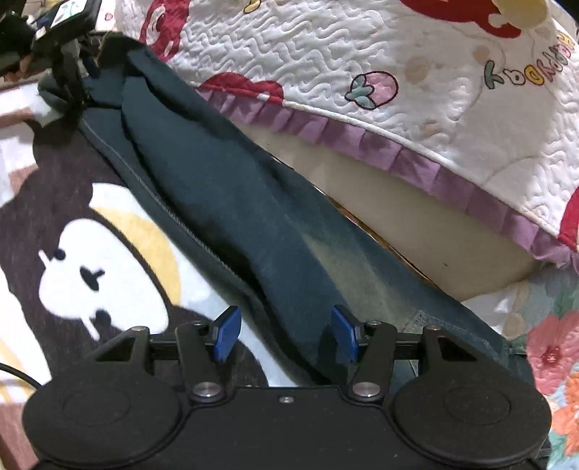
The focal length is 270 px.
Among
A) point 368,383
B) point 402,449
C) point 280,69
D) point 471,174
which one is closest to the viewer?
point 402,449

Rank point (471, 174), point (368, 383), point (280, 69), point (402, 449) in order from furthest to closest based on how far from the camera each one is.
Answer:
point (280, 69), point (471, 174), point (368, 383), point (402, 449)

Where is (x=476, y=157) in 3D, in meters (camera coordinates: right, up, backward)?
(0.253, 0.127, -0.279)

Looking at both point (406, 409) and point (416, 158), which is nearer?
point (406, 409)

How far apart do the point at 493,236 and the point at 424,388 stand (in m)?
0.387

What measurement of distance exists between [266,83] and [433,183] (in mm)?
297

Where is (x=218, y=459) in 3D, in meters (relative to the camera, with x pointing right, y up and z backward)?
(-0.012, -0.038, -0.038)

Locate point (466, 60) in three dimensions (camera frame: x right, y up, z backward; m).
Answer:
(0.242, 0.257, -0.232)

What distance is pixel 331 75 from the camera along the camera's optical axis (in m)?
0.329

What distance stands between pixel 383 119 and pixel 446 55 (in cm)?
14.2

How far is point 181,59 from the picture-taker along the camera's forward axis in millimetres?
408

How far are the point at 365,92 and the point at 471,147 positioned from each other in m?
0.165

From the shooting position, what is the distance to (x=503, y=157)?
0.848ft

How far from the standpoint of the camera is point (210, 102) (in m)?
0.429

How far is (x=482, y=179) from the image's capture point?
11.16 inches

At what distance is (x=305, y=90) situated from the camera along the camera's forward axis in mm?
356

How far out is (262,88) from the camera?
380 mm

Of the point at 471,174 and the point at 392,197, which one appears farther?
the point at 392,197

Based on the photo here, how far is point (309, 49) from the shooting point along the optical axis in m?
0.322

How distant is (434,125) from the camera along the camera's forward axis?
293 mm

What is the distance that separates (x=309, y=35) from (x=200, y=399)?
1.461ft

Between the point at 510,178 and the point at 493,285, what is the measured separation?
7.00 inches

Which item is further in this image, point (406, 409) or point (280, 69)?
point (280, 69)
